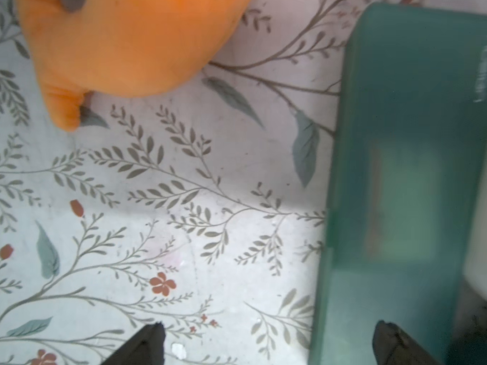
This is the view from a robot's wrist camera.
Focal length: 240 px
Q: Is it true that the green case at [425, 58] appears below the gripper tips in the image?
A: no
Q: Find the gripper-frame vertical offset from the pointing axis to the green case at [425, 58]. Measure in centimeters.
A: 9.3 cm up
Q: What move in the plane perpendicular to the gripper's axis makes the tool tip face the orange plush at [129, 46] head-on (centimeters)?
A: 5.8 cm to the left and 9.7 cm up
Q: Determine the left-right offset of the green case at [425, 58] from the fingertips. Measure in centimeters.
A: 6.8 cm to the right
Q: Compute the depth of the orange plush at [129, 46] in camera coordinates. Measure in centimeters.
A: 9.4 cm
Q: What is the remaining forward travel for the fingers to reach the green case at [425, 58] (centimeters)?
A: 6.3 cm
